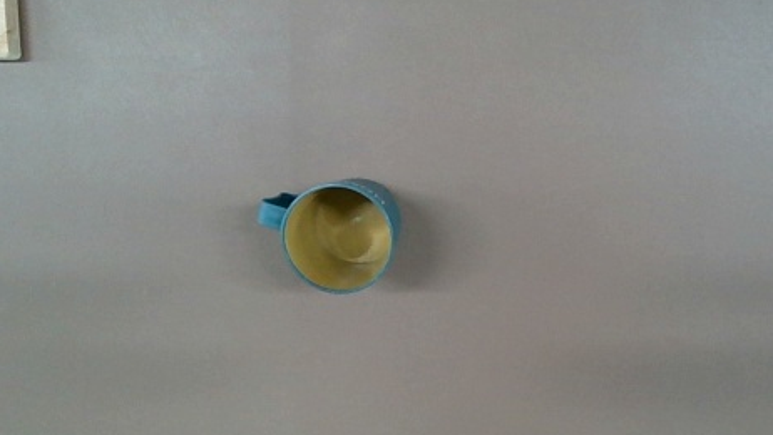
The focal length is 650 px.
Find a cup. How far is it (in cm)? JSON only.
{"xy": [340, 238], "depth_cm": 55.8}
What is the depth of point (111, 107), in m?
0.558
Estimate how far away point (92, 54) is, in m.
0.552
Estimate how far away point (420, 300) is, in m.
0.570
